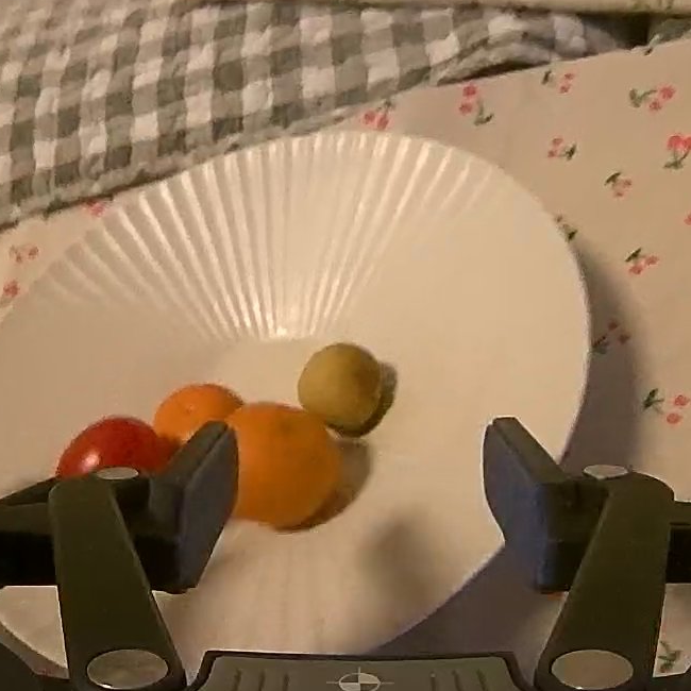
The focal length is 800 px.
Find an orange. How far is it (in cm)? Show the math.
Position in the image: (286, 454)
Opposite edges: (280, 405), (290, 527)
Size in pixels = sqrt((290 - 280)^2 + (527 - 405)^2) = 122 px
True size ≈ 3.5 cm
Distance = focal length * true size / size in pixels = 800 * 3.5 / 122 = 23.0 cm
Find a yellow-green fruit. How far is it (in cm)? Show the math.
Position in the image: (339, 387)
Opposite edges: (307, 361), (379, 409)
Size in pixels = sqrt((379 - 307)^2 + (409 - 361)^2) = 87 px
True size ≈ 2.7 cm
Distance = focal length * true size / size in pixels = 800 * 2.7 / 87 = 24.8 cm
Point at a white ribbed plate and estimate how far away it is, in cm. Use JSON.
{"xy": [404, 248], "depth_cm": 27.4}
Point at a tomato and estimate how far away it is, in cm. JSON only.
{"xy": [121, 440], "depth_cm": 21.3}
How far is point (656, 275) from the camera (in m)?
0.255
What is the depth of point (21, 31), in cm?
46.3
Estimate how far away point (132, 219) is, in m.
0.311
